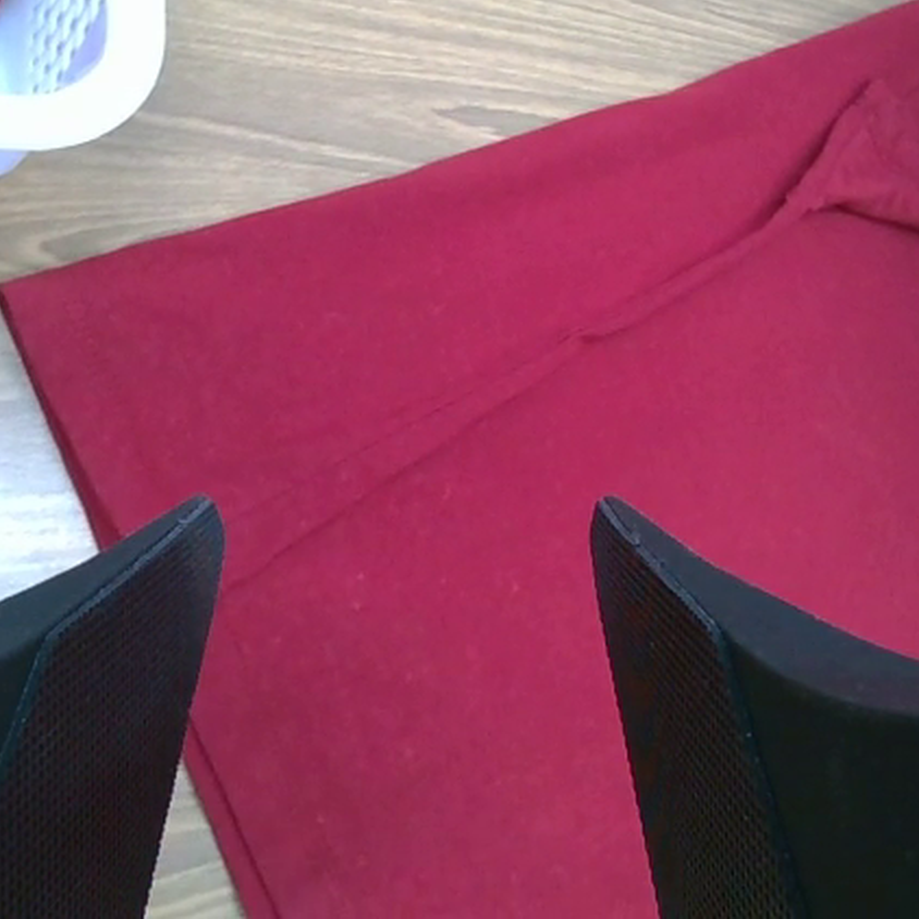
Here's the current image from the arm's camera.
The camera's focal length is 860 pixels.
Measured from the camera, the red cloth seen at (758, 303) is 18 in away.
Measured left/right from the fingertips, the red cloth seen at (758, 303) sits 7 in right.
